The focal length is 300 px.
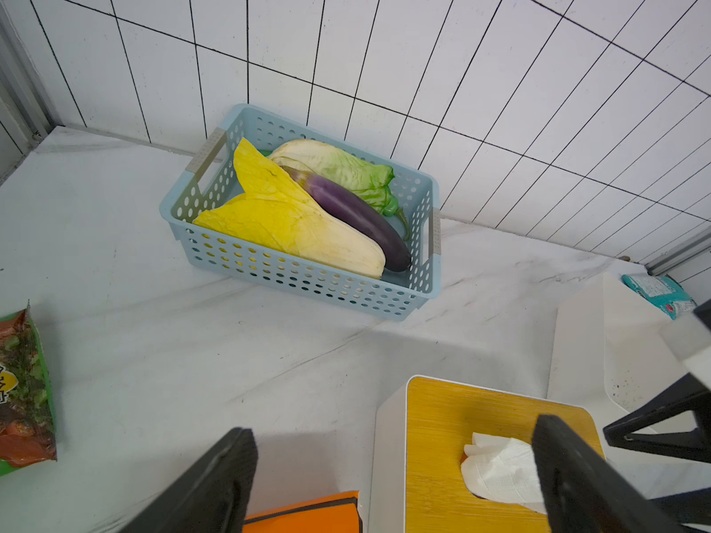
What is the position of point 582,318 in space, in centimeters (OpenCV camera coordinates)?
(33.6, 7.2, 41.6)

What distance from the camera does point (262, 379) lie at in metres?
0.315

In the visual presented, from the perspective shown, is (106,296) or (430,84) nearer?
(106,296)

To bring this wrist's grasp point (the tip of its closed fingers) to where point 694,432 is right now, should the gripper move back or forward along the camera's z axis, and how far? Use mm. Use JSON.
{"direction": "forward", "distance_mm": 75}

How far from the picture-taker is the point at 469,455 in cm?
23.9

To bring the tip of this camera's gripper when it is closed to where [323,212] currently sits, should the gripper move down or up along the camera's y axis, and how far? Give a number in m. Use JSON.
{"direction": "up", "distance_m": 0.107}

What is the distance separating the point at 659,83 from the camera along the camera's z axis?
14.91 inches

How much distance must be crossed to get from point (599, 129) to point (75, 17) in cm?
67.7

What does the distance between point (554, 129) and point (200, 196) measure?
49.0cm

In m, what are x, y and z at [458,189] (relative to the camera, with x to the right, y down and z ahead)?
(0.184, -0.126, 0.514)

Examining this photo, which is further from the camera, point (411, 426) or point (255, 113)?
point (255, 113)

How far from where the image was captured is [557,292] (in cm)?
51.7

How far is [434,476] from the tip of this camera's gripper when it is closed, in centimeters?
17.5

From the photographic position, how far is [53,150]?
0.393 metres

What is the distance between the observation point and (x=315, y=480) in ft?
0.925

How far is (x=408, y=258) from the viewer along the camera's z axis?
40.5 centimetres

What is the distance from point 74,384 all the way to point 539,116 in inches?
23.87

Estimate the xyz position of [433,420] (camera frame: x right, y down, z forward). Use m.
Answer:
(0.067, 0.122, 0.247)

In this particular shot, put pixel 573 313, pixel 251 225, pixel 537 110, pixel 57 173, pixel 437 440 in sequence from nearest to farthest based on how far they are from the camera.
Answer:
pixel 437 440 < pixel 251 225 < pixel 57 173 < pixel 537 110 < pixel 573 313

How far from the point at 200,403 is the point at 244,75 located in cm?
35.3

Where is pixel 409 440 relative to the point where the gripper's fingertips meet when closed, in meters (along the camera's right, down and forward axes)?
(0.037, 0.079, 0.141)

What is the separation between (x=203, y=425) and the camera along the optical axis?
0.282 metres

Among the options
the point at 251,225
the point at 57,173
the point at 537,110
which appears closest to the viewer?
the point at 251,225

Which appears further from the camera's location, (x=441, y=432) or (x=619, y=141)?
(x=619, y=141)

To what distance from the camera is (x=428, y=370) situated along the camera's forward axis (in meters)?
0.369

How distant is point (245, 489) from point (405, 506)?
16.8cm

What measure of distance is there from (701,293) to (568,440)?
0.879 m
